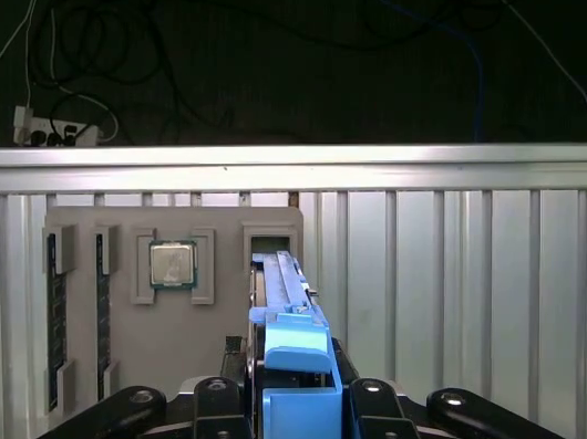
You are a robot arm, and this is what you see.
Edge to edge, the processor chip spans 3.5 cm.
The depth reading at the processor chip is 33.9 cm.
